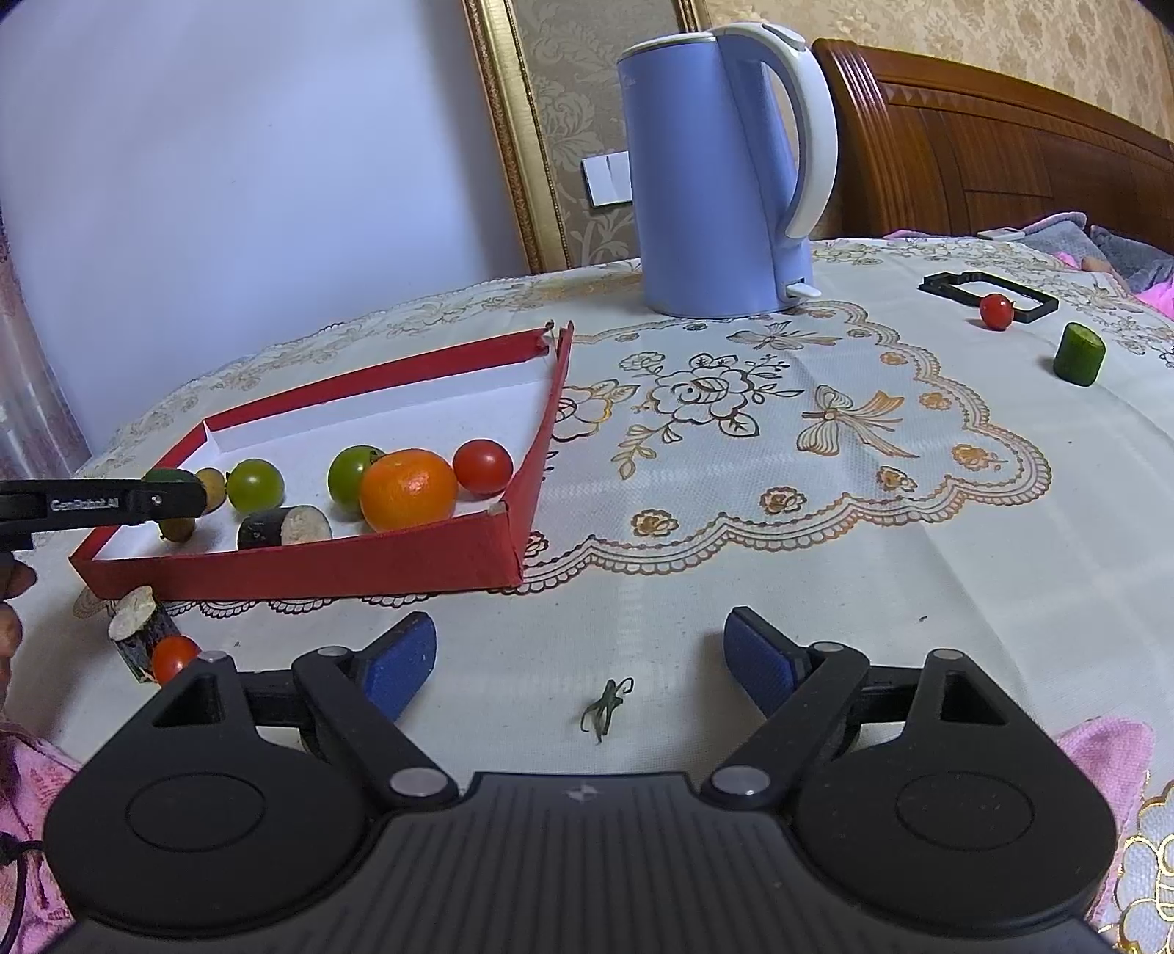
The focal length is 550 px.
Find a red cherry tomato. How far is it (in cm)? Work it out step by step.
Position in the image: (483, 465)
Opposite edges: (463, 486), (503, 446)
Apparent size = √((503 − 463)² + (486 − 446)²) = 57 px
Real size ≈ 2.5 cm
Distance = focal length × real size ÷ apparent size = 550 × 2.5 ÷ 57 = 24.1 cm
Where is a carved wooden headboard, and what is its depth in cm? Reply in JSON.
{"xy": [947, 147], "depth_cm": 75.7}
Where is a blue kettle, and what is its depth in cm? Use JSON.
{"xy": [727, 213], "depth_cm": 35.3}
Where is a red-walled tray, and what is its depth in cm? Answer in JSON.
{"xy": [470, 551], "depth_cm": 18.9}
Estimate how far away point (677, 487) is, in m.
0.230
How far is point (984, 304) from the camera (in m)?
0.303
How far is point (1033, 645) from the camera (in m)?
0.120
